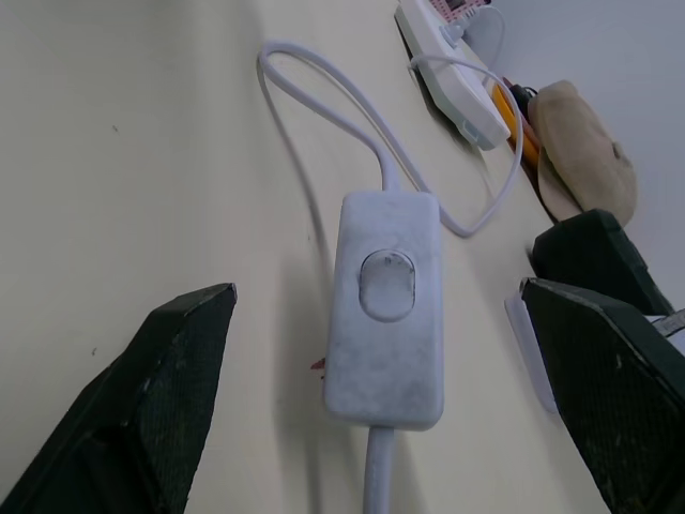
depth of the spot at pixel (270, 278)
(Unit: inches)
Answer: 5.2 in
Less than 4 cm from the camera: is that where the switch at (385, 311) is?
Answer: No
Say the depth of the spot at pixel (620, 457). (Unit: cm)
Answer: 6.6 cm
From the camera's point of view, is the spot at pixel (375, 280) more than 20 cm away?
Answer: No
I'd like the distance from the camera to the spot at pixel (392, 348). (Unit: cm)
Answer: 9.3 cm
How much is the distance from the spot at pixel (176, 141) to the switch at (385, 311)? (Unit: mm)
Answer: 86 mm
